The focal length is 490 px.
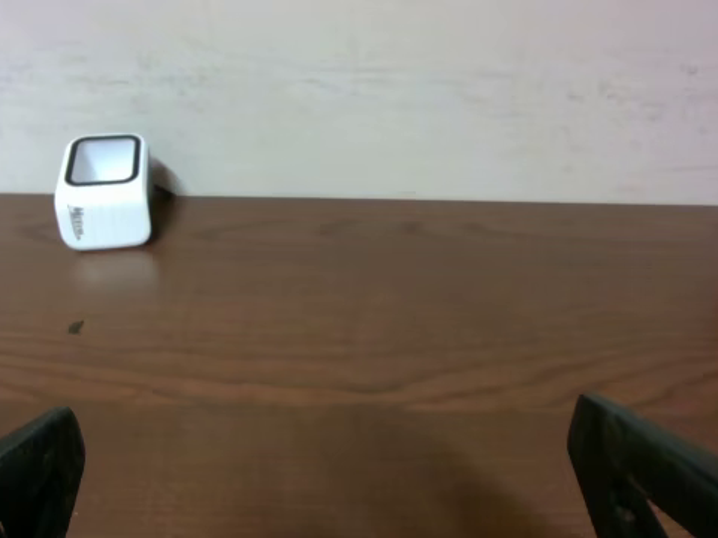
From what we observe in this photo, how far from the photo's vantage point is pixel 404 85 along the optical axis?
52.9 cm

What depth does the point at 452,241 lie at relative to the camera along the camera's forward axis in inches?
20.53

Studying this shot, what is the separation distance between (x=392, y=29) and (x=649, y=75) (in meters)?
0.279

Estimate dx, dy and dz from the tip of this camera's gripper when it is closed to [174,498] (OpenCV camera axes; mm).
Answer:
(-90, 88, 156)

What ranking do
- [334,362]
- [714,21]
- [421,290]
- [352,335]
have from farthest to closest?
[714,21] → [421,290] → [352,335] → [334,362]

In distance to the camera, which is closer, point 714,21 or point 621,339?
point 621,339

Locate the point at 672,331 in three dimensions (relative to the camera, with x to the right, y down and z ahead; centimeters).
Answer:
(25.0, 5.0, 41.2)

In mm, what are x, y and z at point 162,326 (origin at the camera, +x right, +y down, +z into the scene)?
(-156, 46, 371)

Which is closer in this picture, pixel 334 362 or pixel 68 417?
pixel 68 417

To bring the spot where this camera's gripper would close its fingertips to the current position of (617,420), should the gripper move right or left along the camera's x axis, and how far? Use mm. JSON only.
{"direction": "right", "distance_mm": 52}

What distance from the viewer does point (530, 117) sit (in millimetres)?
555

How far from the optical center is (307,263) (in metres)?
0.465

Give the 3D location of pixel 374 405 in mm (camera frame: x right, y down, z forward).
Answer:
(9, 89, 319)

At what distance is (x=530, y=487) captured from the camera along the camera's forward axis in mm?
276

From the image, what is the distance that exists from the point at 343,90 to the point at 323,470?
39.9 centimetres

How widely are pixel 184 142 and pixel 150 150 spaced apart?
0.043m

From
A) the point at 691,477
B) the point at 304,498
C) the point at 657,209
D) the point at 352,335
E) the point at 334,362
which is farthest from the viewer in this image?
the point at 657,209

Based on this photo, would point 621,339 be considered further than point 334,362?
Yes

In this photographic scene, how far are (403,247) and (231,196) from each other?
8.97 inches

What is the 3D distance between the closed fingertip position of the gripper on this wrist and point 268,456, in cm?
20.3

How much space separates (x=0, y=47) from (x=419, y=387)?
551 millimetres

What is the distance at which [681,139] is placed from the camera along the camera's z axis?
1.894ft

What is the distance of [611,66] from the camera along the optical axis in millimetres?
531

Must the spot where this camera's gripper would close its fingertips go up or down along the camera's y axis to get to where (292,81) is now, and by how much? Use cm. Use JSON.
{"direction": "up", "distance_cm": 23.7}

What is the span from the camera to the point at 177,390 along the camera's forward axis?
0.316m

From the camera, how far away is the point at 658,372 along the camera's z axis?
0.367 m

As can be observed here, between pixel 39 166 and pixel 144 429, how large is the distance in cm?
43.0
